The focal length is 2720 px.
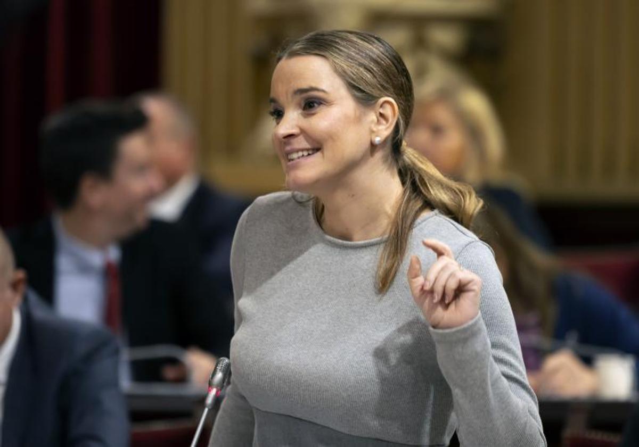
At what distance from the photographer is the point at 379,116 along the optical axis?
12.7ft

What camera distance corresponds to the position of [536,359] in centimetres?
743

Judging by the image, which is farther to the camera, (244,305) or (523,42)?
(523,42)

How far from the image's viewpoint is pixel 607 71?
1211 centimetres

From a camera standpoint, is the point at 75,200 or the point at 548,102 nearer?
the point at 75,200

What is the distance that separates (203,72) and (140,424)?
6026mm

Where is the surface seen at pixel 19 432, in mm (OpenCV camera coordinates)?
(-578, 402, 5238)

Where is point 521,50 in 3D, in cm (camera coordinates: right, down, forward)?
(92, -79, 1241)

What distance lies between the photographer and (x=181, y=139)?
38.5 ft

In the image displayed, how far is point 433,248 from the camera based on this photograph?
11.6ft

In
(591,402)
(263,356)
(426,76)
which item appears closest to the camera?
(263,356)

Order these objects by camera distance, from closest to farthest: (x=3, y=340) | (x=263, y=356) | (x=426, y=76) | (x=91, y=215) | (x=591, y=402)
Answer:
(x=263, y=356) < (x=3, y=340) < (x=591, y=402) < (x=91, y=215) < (x=426, y=76)

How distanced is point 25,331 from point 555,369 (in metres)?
1.97

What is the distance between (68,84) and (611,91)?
7.98 ft

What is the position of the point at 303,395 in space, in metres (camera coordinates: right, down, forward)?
(-0.02, 0.24, 3.77)

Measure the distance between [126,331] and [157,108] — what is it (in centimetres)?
334

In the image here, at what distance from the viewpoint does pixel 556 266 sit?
7.96 m

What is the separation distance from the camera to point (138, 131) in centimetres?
890

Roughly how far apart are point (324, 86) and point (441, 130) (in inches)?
222

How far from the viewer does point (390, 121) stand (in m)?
3.88

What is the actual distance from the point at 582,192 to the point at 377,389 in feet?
27.8

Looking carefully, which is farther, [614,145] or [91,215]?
[614,145]

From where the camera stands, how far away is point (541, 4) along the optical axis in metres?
12.3
